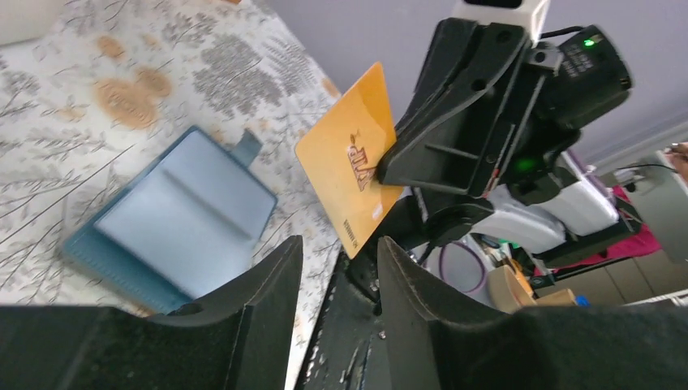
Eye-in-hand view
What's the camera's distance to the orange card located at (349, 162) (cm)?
15.1 cm.
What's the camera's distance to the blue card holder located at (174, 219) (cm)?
24.4 cm.
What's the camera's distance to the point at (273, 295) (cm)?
8.9 cm.
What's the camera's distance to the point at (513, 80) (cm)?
20.5 cm.
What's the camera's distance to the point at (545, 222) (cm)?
46.0 cm.
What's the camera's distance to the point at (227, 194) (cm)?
30.2 cm.
